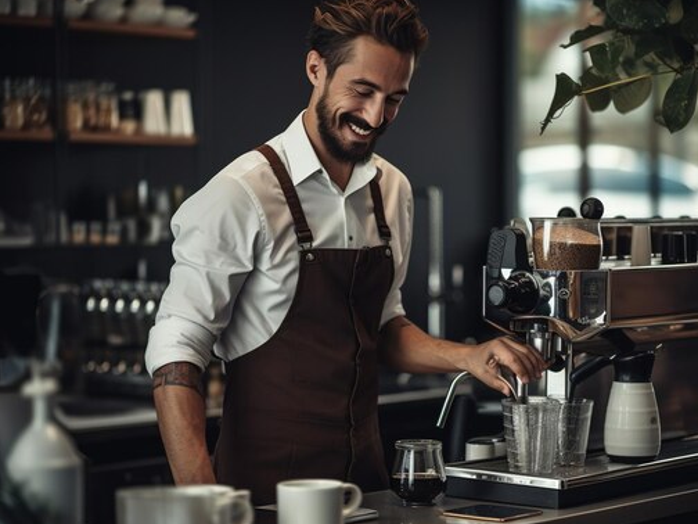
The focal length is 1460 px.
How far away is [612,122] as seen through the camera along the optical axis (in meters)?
8.15

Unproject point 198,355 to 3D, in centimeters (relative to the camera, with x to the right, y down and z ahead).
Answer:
(-29, 18, 279)

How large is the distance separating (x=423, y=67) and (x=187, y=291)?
13.7 feet

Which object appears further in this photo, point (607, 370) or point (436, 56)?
point (436, 56)

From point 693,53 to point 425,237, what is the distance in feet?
12.6

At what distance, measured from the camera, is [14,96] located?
16.7 ft

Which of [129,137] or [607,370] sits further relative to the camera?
[129,137]

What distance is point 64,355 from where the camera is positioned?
133 inches

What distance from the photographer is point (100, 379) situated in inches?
201

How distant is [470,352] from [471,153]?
4.25 m

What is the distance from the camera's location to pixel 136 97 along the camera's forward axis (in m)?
5.47

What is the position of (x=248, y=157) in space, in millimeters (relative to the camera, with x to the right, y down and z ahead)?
(-205, -214, 3003)

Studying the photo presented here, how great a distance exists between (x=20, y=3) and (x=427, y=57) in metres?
2.33

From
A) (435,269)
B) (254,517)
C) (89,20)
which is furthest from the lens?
(435,269)

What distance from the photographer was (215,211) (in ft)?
9.36

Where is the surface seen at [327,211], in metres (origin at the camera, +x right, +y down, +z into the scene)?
(-0.04, -0.11, 3.06)

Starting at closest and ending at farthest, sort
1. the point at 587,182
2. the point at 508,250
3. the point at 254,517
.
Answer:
the point at 254,517 → the point at 508,250 → the point at 587,182

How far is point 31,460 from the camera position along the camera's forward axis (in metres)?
1.88

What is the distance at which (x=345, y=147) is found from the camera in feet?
9.72

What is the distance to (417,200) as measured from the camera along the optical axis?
682 cm

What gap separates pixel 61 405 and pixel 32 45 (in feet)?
4.39

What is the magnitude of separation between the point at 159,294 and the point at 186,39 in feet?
3.49

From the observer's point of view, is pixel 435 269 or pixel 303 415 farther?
pixel 435 269
